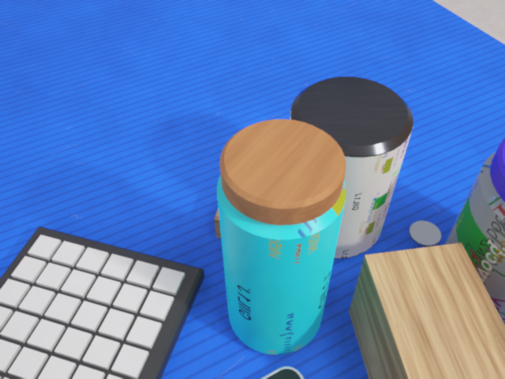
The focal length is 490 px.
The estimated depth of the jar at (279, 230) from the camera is 21 centimetres.
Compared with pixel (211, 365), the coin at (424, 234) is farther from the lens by 6 centimetres.
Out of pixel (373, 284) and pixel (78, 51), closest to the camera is pixel (373, 284).
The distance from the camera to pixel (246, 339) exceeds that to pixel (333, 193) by 9 centimetres.
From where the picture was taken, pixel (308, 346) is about 31 centimetres away.
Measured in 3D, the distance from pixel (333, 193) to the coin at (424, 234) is 19 centimetres.
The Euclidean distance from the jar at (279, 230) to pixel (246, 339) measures 11 centimetres.
